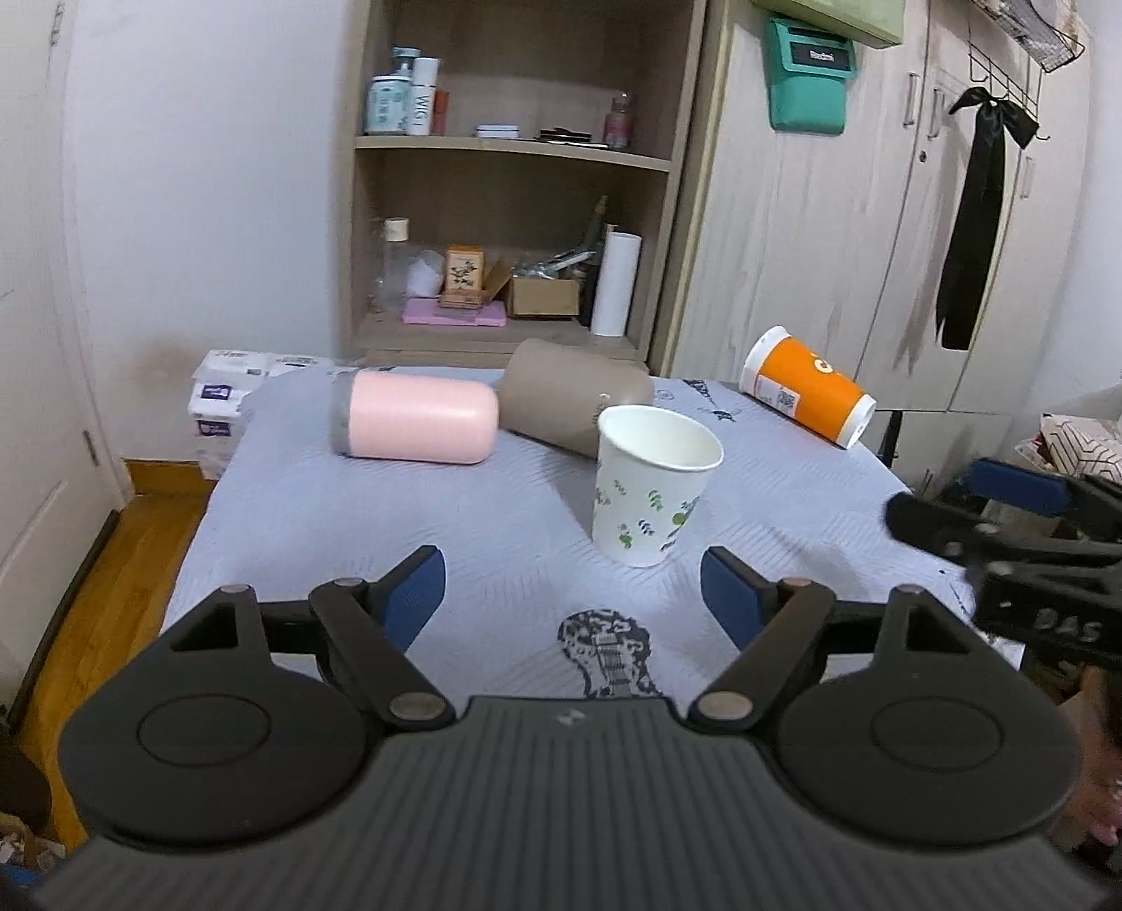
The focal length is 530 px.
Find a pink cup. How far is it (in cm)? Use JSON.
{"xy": [383, 415], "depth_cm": 33.5}
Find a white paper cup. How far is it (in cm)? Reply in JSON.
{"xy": [656, 466], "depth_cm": 26.8}
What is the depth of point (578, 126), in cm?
87.4
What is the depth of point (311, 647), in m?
0.087
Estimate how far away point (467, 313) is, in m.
0.851
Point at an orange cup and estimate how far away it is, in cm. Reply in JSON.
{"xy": [785, 374], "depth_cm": 49.6}
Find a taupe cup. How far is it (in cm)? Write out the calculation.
Pixel: (555, 390)
Edges: (558, 445), (589, 352)
Size in pixels = √((589 - 558)² + (445 - 352)²) = 98 px
Physical size ≈ 7.4 cm
Depth = focal length · physical size / size in pixels = 530 · 7.4 / 98 = 40.0 cm
